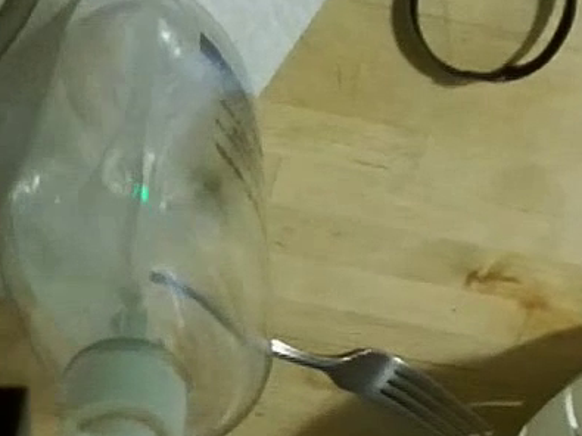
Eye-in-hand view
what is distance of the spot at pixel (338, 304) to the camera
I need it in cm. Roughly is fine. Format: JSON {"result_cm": 51}
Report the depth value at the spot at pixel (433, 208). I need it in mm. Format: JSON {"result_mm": 484}
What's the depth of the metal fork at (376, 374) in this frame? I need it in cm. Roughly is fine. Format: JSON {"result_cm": 52}
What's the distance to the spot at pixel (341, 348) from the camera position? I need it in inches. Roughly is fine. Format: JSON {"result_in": 20}
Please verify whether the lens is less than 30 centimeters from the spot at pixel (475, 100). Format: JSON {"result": false}
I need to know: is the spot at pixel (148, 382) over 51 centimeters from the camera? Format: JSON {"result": false}
